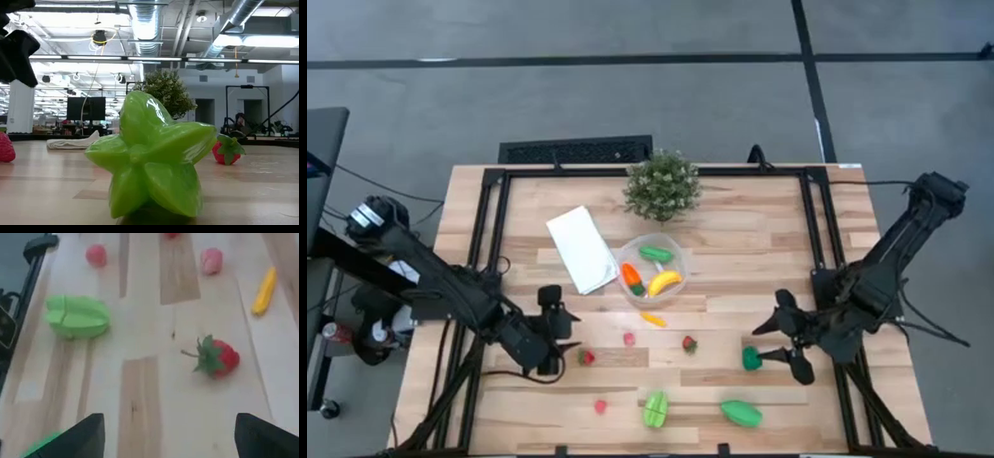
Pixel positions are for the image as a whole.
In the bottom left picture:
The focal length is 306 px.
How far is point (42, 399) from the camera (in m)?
0.320
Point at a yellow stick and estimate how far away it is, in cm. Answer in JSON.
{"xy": [264, 291], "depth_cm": 32.0}
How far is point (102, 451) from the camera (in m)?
0.097
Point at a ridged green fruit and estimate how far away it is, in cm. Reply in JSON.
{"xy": [77, 316], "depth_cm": 33.5}
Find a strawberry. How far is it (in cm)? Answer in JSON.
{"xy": [215, 356], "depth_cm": 26.6}
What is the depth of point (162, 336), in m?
0.329
